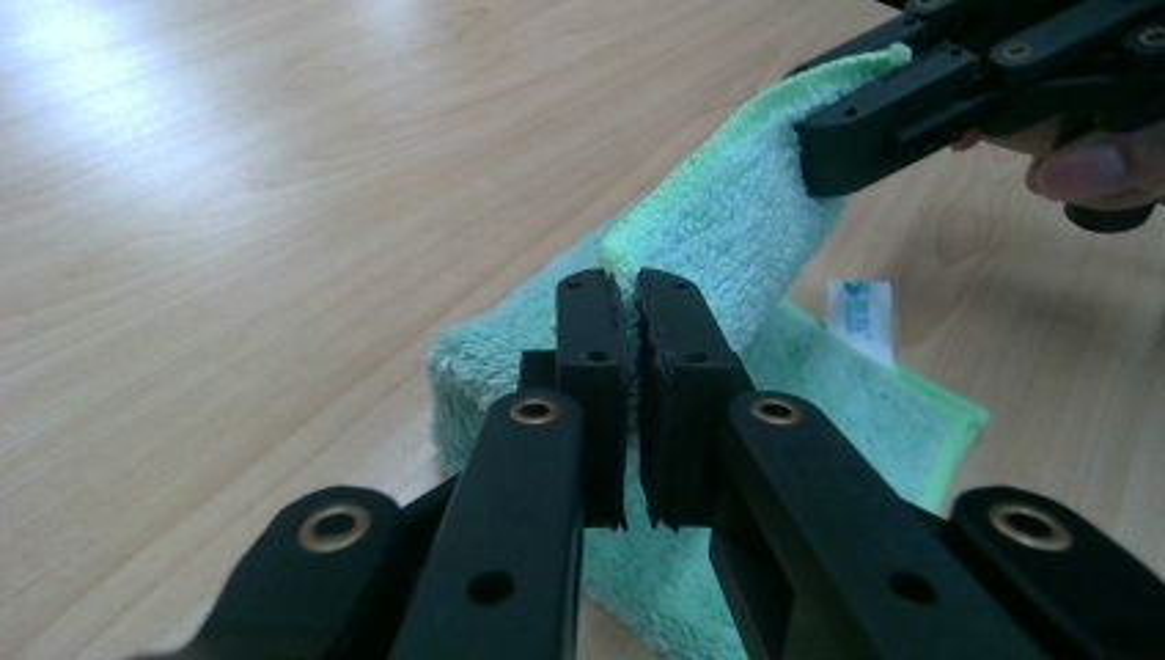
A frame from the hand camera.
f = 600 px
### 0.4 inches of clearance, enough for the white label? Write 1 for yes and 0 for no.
0

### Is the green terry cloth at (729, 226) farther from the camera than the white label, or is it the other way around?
The white label.

